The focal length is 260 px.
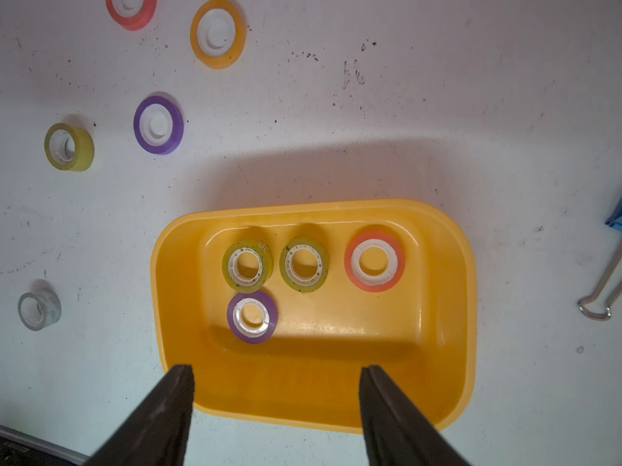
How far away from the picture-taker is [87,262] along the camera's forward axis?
0.288 metres

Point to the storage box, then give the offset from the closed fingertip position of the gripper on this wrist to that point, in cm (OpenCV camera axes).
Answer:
(453, 290), offset (11.5, -1.0, 11.4)

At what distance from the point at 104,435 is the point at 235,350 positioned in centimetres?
23.2

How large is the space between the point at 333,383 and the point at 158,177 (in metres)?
0.261

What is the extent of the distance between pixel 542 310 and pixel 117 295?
429 millimetres

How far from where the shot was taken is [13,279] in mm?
303

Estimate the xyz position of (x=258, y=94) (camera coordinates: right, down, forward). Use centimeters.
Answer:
(-5.2, -12.4, 24.9)

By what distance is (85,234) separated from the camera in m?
0.284

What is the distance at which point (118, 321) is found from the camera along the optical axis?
0.292 metres

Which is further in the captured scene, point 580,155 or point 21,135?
point 21,135

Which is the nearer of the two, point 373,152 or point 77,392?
point 373,152

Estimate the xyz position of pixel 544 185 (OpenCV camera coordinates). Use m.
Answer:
(0.188, -0.036, 0.234)

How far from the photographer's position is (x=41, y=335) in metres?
0.308

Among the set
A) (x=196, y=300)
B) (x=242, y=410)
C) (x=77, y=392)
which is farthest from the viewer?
(x=77, y=392)

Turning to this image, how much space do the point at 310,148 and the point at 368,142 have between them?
0.053 meters

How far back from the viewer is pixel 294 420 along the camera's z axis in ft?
0.677

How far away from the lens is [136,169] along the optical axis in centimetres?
26.9

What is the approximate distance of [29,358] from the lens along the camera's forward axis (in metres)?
0.314
